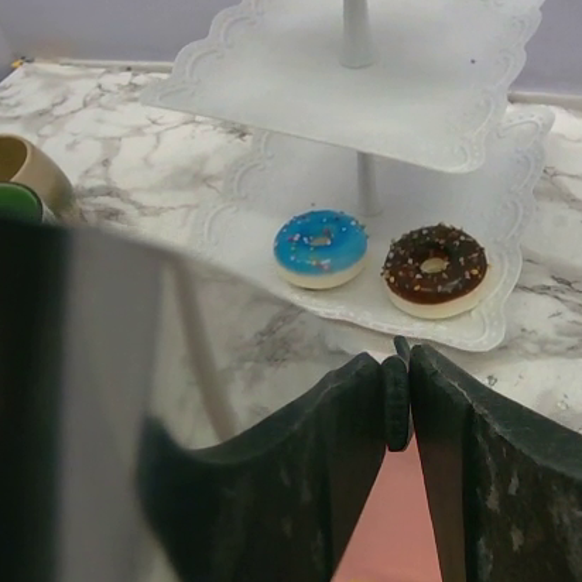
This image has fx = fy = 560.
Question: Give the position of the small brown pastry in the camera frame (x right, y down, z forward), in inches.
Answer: 3.2, -0.5, 14.5

